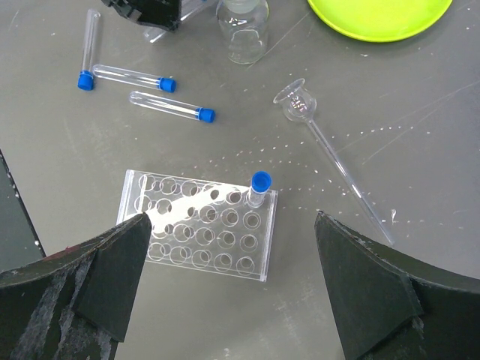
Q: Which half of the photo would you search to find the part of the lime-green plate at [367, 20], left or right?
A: Right
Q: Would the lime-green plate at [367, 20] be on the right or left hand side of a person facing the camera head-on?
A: Left
